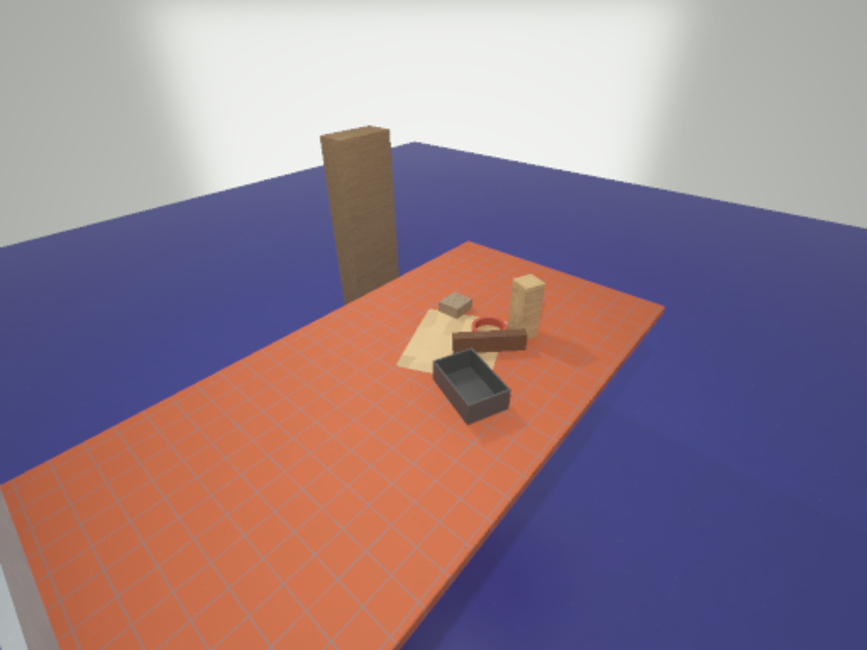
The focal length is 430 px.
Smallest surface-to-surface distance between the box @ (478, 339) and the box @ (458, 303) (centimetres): 12.9
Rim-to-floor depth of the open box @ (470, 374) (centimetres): 5.3
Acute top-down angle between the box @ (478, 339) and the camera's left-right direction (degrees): 5
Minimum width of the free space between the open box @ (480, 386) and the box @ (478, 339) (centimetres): 4.9
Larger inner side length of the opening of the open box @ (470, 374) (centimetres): 15.3
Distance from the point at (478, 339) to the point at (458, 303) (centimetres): 18.9
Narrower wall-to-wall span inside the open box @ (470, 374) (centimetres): 9.6
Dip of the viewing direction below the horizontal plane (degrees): 35
